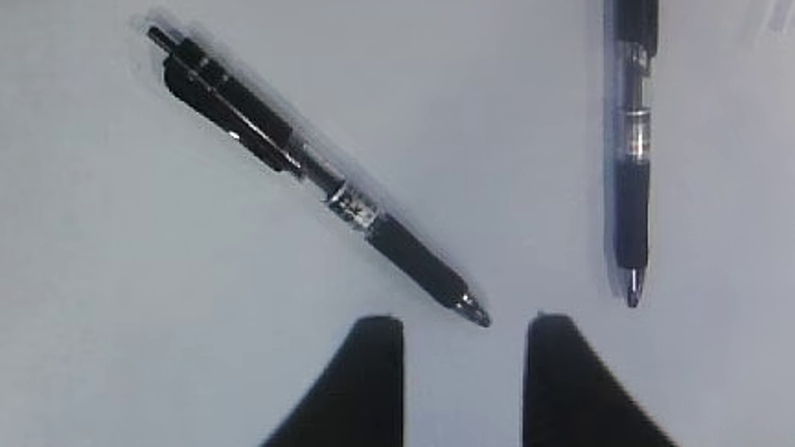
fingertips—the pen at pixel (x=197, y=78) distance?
Roughly 179 millimetres.
